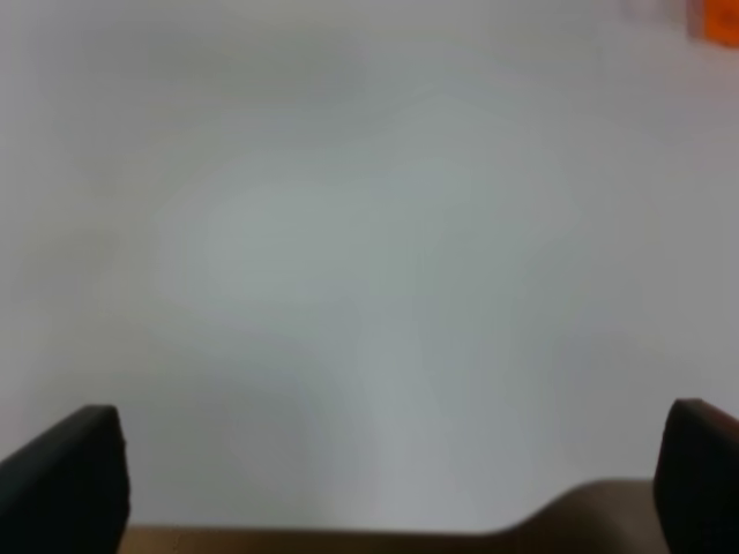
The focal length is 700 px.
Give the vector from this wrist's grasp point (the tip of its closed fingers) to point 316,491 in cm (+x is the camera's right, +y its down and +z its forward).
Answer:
(-2.9, 6.2, 18.4)

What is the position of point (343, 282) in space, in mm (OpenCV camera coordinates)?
(-15, 1, 333)

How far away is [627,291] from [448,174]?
4.11 inches

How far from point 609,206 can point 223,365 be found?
0.204 m

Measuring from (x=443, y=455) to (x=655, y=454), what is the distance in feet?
0.320

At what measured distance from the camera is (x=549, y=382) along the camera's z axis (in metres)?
0.328

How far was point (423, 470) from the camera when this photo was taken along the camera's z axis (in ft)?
1.027

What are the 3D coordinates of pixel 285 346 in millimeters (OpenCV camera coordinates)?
(-41, 30, 323)

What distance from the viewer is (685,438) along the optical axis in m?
0.114

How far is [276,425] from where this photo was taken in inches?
12.33

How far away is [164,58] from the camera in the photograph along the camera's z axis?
1.158 feet

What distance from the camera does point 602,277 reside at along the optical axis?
345 millimetres

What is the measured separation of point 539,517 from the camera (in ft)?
1.029

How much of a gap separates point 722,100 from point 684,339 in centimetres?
13.2

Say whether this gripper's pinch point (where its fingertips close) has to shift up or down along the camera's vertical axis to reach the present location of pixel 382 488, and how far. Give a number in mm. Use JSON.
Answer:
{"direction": "down", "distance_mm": 62}

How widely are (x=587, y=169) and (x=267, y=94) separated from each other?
0.545ft

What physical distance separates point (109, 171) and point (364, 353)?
0.490 feet

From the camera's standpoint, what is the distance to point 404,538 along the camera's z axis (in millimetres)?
307

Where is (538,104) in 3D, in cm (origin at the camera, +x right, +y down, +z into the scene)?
(8.4, -9.1, 36.4)

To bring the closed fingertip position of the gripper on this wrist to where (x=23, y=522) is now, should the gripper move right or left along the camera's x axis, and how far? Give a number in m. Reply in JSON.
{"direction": "left", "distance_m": 0.049}

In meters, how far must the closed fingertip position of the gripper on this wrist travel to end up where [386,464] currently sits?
0.196

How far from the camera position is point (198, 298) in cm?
32.5
